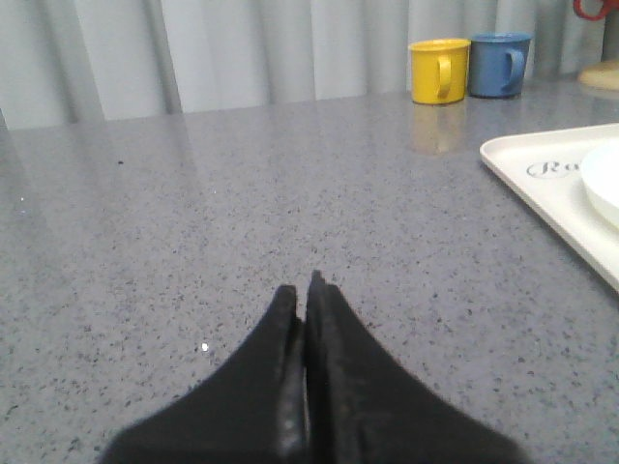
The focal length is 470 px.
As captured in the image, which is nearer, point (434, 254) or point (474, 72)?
point (434, 254)

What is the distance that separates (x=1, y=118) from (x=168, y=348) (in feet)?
2.059

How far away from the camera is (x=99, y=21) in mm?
647

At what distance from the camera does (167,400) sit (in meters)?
0.202

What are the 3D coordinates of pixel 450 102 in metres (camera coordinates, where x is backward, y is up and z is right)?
(-0.608, 0.137, 0.179)

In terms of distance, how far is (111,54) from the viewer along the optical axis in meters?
0.665

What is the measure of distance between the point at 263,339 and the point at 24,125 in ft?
2.443

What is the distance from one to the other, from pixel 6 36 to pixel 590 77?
30.34 inches

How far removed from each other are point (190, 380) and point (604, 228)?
25.3 cm

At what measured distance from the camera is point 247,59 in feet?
2.199

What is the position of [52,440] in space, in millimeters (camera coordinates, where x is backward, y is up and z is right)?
(-190, -92, -103)

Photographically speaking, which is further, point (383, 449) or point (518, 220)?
point (518, 220)

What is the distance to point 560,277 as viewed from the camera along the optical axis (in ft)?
0.830

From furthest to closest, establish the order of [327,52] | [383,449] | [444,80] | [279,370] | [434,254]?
1. [327,52]
2. [444,80]
3. [434,254]
4. [279,370]
5. [383,449]

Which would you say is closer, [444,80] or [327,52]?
[444,80]

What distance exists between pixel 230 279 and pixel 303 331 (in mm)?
173

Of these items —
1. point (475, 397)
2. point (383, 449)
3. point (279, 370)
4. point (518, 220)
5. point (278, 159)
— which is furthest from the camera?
point (278, 159)

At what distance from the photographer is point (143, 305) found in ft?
0.878

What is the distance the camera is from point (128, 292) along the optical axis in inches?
11.08

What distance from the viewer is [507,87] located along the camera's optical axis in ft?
1.931

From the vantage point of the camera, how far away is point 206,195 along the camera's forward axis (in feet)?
1.332

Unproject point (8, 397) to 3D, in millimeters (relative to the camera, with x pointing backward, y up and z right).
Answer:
(-214, -84, -136)
